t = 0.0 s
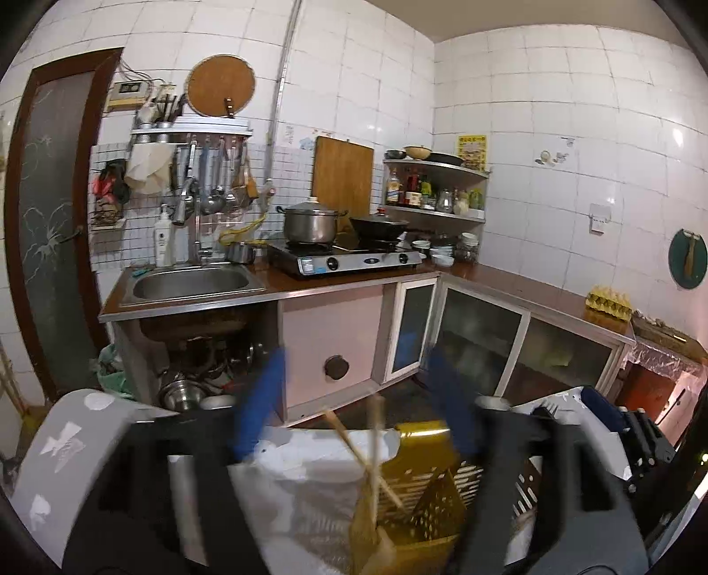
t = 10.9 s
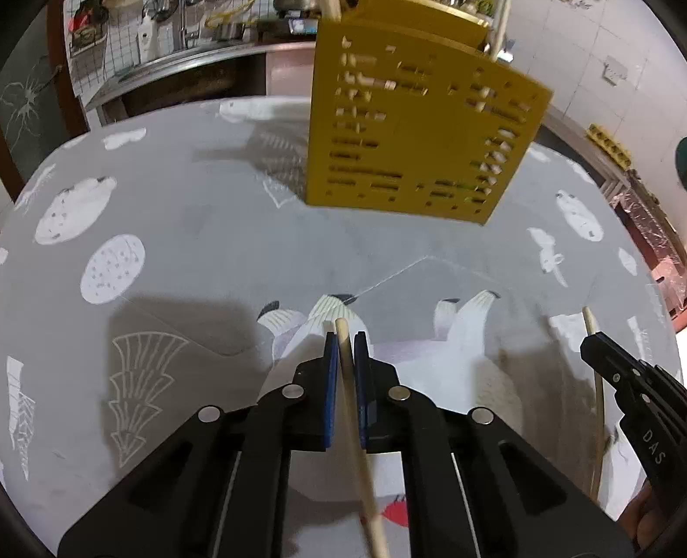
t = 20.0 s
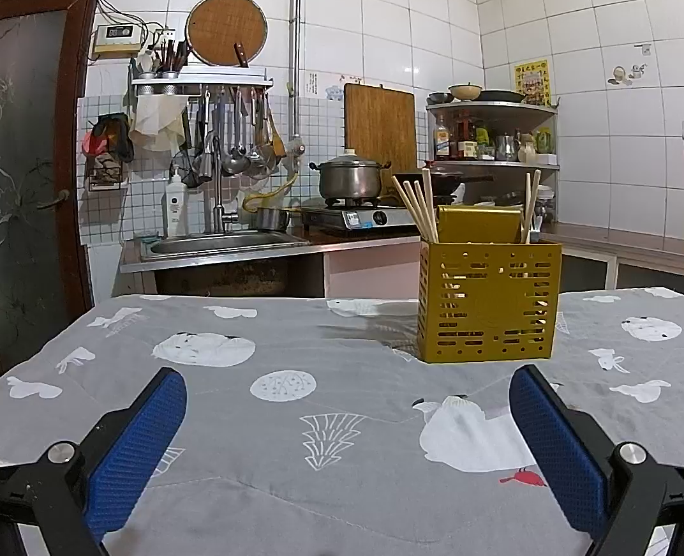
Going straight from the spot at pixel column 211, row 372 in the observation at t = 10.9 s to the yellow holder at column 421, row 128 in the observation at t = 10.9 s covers 7.1 inches.
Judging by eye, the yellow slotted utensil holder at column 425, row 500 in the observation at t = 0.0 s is 7.4 inches from the camera.
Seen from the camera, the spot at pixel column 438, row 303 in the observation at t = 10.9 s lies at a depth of 6.1 inches.
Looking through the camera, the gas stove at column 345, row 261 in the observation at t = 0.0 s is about 44.5 inches away.
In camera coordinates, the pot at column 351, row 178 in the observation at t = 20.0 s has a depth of 57.2 inches.
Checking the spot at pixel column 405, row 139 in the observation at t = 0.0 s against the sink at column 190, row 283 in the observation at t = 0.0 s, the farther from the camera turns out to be the spot at pixel column 405, row 139 in the observation at t = 0.0 s.
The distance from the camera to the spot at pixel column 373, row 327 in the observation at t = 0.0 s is 52.9 inches.
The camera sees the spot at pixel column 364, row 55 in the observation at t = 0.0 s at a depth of 55.0 inches.
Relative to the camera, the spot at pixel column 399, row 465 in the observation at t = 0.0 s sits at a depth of 6.9 inches.
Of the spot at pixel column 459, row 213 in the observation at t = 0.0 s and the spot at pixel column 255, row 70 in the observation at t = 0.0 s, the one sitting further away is the spot at pixel column 459, row 213 in the observation at t = 0.0 s.
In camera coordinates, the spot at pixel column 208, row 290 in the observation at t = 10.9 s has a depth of 5.6 inches.
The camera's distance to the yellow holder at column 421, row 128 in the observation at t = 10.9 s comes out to 5.4 inches.
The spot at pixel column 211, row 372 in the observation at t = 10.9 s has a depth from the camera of 4.6 inches.
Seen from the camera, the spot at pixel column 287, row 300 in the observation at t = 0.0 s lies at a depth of 37.9 inches.
